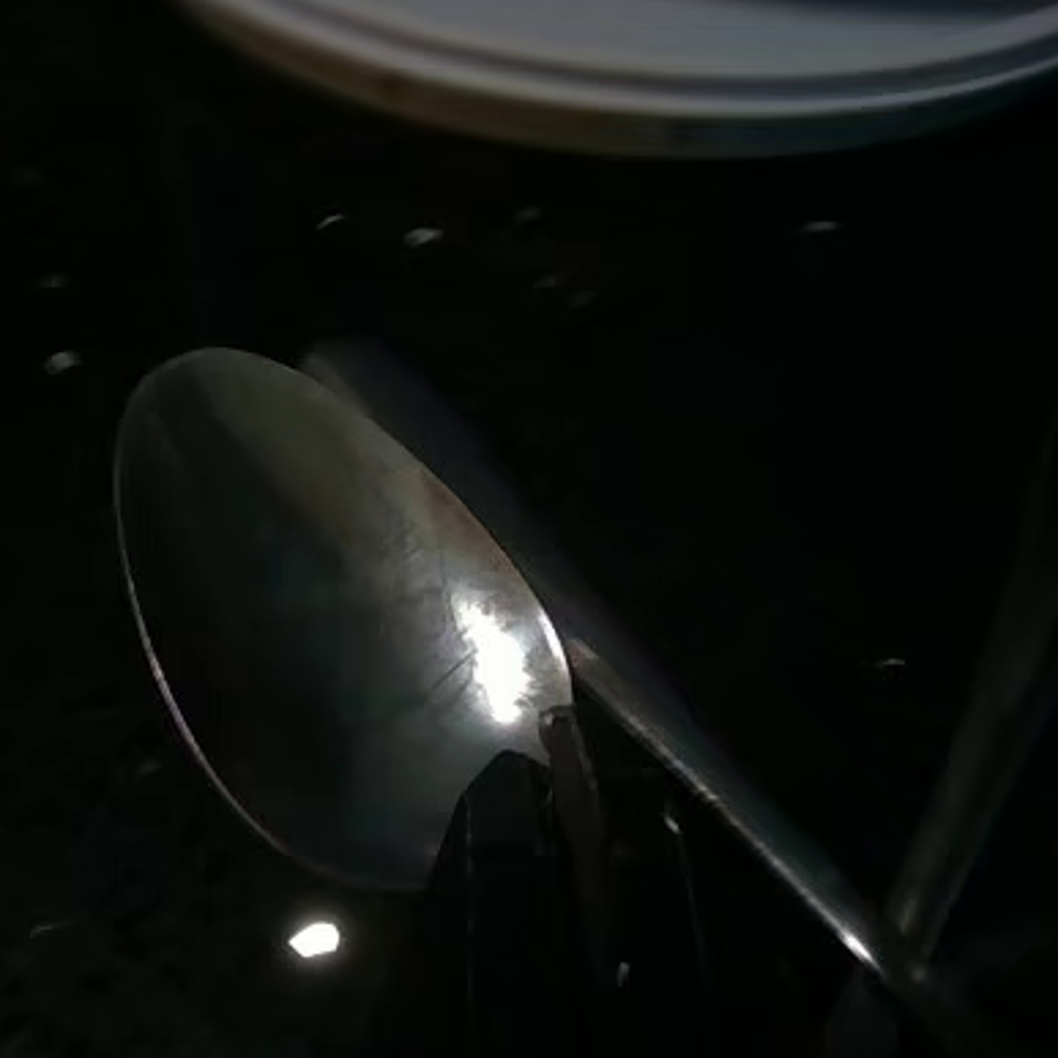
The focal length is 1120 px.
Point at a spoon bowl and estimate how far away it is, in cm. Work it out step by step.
Location: (315, 608)
Endpoints: (181, 734), (436, 479)
Apparent span = √((436 - 181)² + (734 - 479)²) = 361 px
Real span ≈ 3.9 cm
Distance = focal length × real span / apparent span = 1120 × 3.9 / 361 = 12.1 cm
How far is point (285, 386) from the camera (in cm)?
12.1
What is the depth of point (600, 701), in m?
0.107
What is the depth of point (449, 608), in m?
0.113
